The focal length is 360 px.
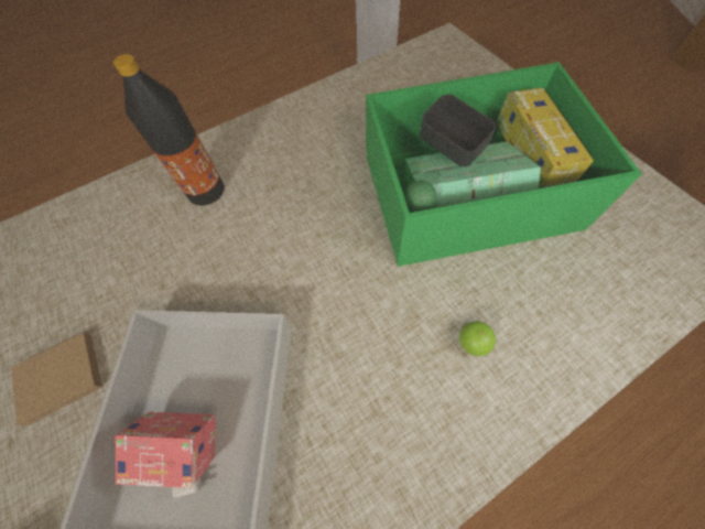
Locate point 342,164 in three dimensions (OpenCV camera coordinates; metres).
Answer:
(-0.025, -0.236, 0.840)

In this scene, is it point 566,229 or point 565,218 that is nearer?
point 565,218

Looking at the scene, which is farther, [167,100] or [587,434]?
[587,434]

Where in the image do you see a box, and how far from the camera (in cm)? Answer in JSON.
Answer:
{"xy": [165, 450], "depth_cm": 49.3}

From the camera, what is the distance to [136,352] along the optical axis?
1.994ft

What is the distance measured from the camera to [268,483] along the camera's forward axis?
523 mm

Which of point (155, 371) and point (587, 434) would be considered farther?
point (587, 434)

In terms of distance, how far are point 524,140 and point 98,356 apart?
90.0 cm

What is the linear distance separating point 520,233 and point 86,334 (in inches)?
33.02

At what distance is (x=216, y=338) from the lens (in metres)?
0.66

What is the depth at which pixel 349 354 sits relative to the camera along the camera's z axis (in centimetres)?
63.6

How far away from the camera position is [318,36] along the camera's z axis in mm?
2177

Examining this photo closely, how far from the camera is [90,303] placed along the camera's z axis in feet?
2.30

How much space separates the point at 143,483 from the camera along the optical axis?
1.630 ft

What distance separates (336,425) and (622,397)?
1125 mm

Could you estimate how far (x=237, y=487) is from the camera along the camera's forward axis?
0.55 m

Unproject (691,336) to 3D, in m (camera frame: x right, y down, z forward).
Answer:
(1.212, 0.258, 1.270)

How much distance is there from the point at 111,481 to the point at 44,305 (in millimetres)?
376

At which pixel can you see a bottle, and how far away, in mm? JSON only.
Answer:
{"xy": [169, 133], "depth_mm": 625}
